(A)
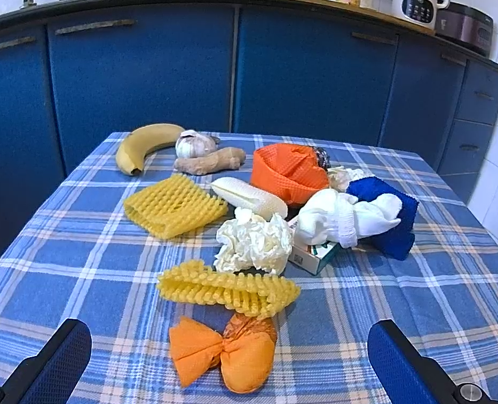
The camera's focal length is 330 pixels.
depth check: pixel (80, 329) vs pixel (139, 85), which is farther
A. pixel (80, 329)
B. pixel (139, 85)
B
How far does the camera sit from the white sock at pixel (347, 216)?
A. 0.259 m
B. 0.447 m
A
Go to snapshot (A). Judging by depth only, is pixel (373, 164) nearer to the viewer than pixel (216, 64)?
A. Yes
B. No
A
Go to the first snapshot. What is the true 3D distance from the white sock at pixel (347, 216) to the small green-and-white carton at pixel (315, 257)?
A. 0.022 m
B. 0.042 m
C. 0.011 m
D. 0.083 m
B
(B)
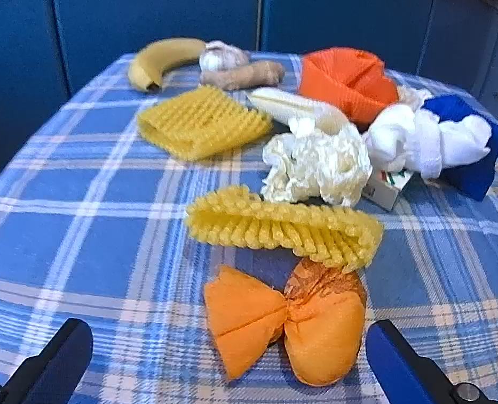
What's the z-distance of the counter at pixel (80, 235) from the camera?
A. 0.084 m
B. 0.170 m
B
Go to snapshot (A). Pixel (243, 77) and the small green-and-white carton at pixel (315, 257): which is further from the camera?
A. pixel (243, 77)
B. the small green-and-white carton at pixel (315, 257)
A
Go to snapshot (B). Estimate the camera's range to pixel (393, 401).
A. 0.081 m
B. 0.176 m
A
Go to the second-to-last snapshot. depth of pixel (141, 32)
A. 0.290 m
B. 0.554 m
B
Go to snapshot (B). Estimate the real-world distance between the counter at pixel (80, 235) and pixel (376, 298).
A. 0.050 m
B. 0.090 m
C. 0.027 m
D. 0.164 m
D
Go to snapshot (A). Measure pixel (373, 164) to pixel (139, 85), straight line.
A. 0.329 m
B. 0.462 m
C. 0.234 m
B
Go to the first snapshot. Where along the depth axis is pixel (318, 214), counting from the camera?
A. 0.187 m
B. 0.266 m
B
